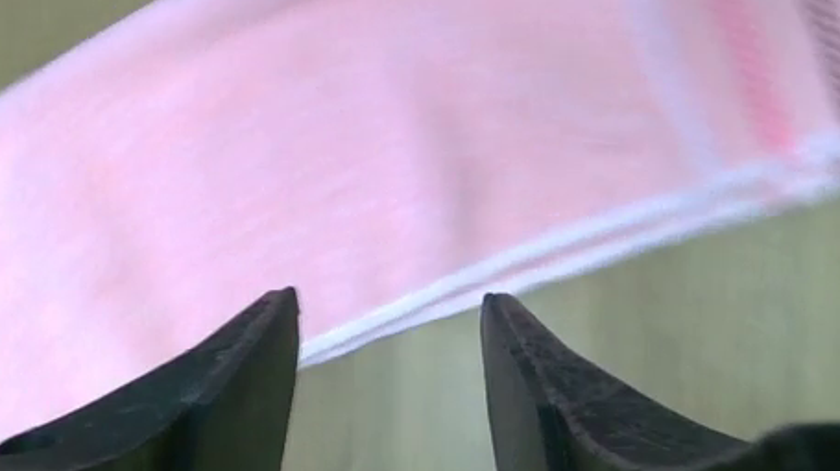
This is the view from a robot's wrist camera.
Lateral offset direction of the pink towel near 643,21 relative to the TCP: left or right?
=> right
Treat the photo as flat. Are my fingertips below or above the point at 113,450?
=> above
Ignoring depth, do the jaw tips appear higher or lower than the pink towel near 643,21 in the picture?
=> lower
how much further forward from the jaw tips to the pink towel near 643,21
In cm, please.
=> 15.0 cm
